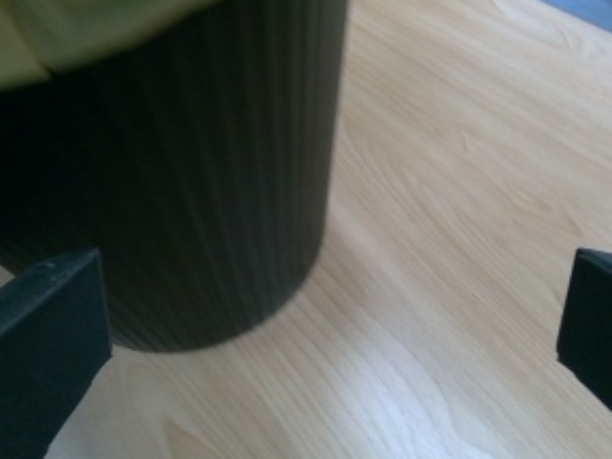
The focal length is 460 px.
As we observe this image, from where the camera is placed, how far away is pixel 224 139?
5.92 inches

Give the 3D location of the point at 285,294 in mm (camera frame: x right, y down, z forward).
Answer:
(-13, 39, 281)

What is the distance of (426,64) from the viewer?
0.421 meters

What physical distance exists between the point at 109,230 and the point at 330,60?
0.100m

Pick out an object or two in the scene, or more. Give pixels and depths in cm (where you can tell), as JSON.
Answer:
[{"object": "yellow liner", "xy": [1, 35]}, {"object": "counter", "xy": [498, 226], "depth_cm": 32.1}]

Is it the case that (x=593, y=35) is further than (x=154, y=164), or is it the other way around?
(x=593, y=35)

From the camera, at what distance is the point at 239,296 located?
0.236 m

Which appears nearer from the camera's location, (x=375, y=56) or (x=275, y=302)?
(x=275, y=302)

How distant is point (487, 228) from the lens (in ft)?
1.053

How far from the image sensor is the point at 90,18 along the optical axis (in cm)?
9.8

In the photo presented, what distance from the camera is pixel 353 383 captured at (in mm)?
266

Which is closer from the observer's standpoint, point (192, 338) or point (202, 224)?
point (202, 224)

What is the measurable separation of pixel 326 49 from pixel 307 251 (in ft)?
0.439

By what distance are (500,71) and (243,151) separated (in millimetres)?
337

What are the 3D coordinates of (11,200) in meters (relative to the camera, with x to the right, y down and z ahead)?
(-0.091, -0.009, 0.140)

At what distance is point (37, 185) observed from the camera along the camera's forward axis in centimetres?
13.5

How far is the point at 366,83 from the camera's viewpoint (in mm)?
408

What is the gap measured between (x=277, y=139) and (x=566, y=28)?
16.02 inches
